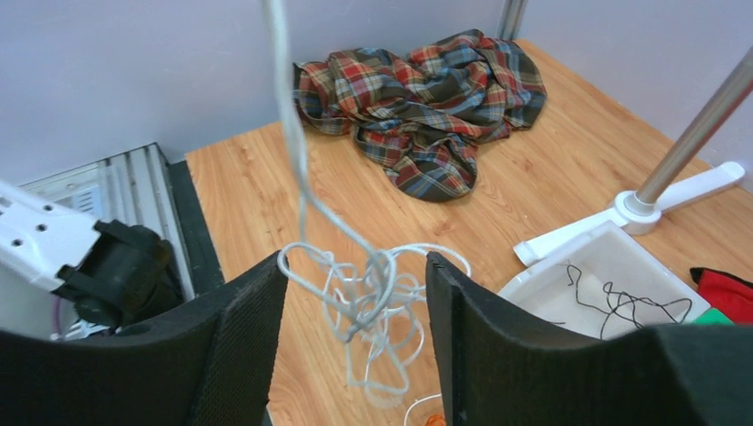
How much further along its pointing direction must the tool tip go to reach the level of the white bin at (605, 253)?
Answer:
approx. 16 cm
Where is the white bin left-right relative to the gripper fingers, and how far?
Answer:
27 cm to the right
